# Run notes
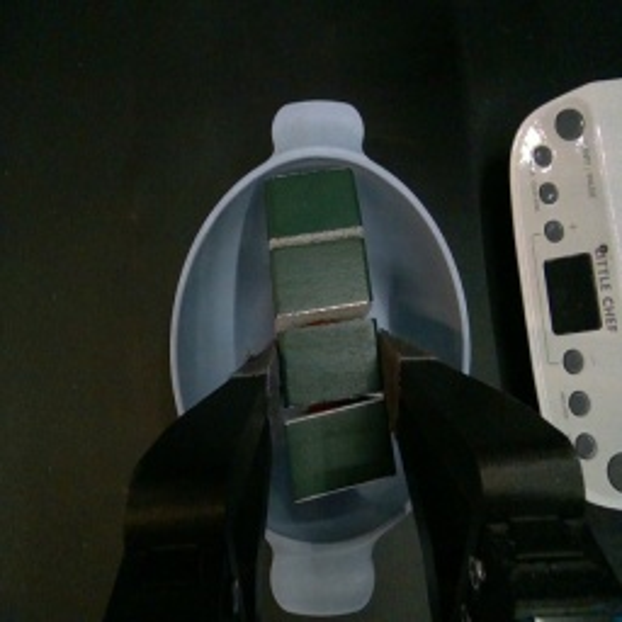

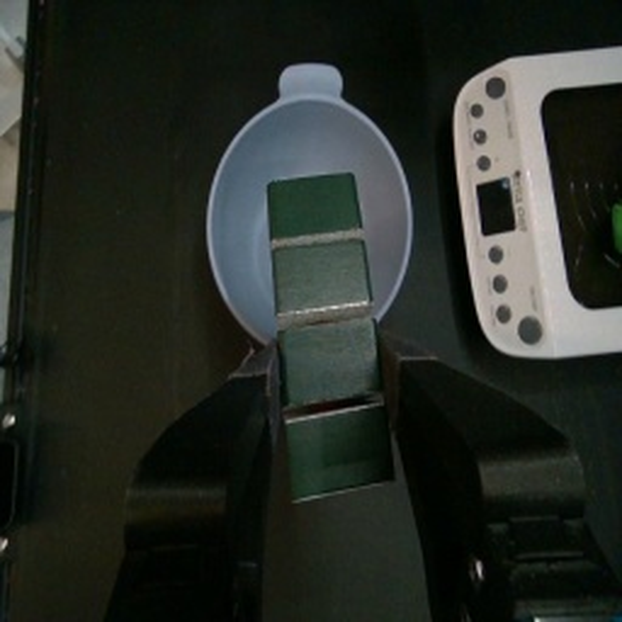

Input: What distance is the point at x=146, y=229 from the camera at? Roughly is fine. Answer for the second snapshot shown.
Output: It's about 11 in away.
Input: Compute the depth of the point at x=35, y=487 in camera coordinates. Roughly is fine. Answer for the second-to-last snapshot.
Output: Somewhere near 8 in.
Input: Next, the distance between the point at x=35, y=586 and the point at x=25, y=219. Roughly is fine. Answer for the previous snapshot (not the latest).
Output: They're about 6 in apart.
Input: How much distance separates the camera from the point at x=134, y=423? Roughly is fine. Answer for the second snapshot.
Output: Around 10 in.
